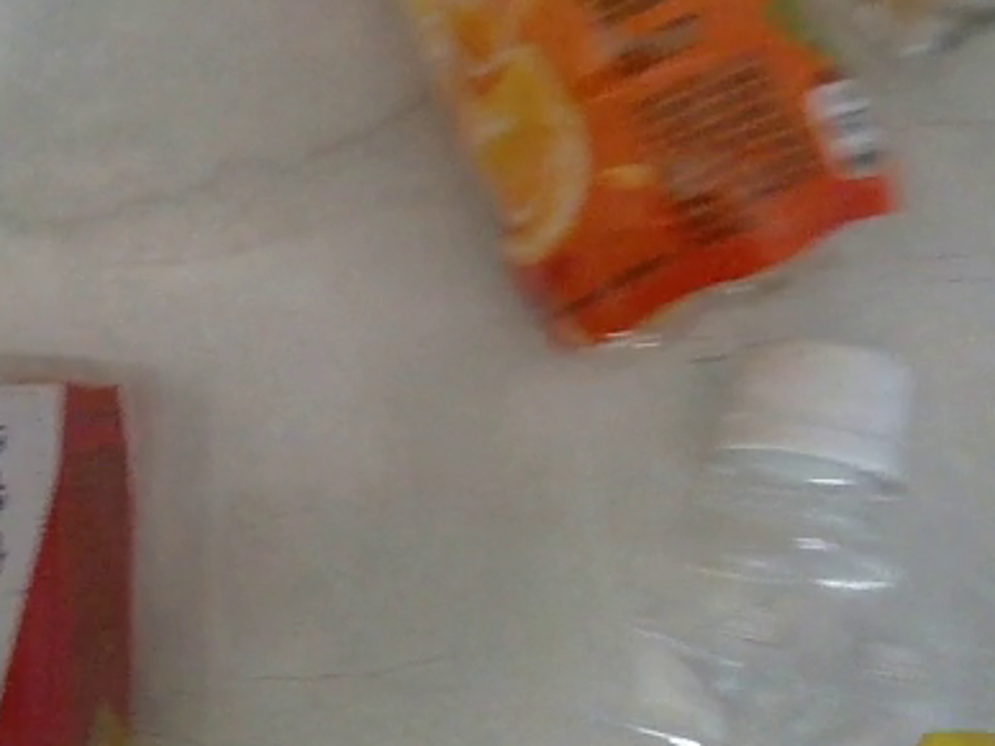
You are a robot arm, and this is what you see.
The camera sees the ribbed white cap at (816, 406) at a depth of 17.2 cm.
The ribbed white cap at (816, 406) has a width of 3.0 cm.
